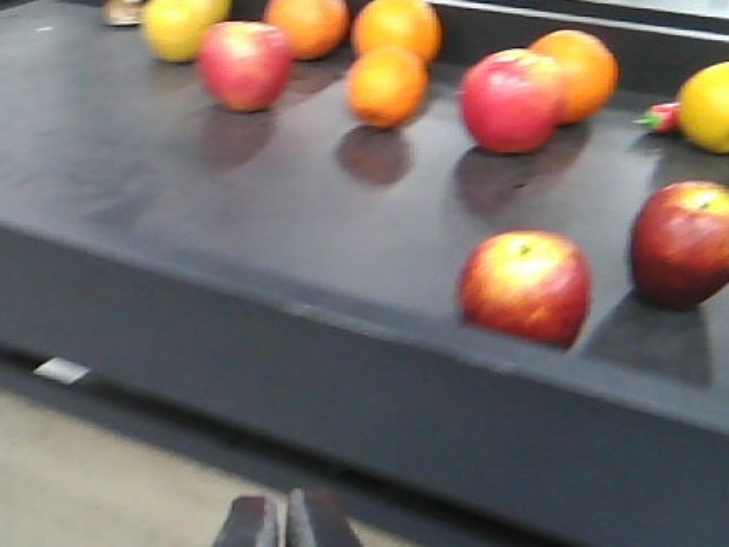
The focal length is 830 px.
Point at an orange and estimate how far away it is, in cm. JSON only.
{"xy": [589, 67], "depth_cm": 82.1}
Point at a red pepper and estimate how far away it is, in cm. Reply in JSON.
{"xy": [659, 119], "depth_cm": 83.3}
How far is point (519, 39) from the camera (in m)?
0.991
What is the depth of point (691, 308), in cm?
57.9
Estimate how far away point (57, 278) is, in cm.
52.2
